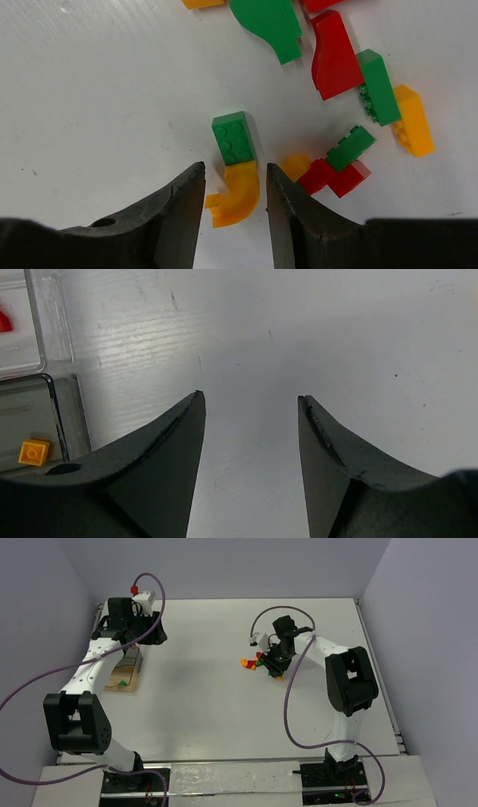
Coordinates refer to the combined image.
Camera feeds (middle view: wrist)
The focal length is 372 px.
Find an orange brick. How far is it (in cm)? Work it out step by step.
Location: (34, 453)
Edges: (21, 450), (48, 454)
Span in the image = √((48 - 21)² + (454 - 450)²) = 27 px
True span ≈ 2.0 cm
Depth = focal length · true span / span in the image = 372 · 2.0 / 27 = 27.6 cm
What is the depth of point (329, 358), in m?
0.331
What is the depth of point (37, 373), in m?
0.228
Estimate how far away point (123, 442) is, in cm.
9.3
